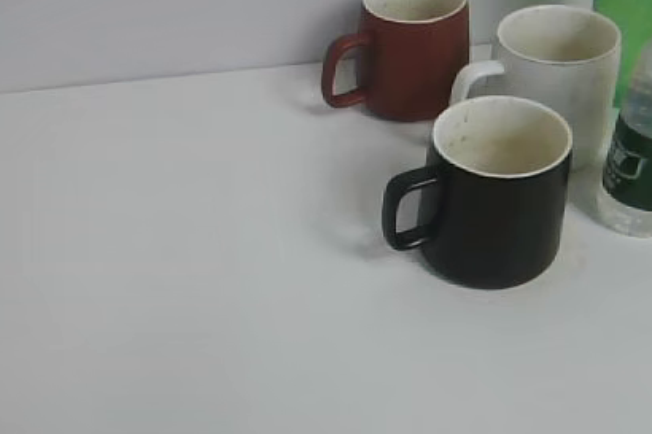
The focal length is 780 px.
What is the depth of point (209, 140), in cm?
61.9
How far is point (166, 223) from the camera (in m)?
0.552
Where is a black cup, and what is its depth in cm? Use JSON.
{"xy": [500, 194], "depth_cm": 43.3}
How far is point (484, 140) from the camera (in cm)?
49.8
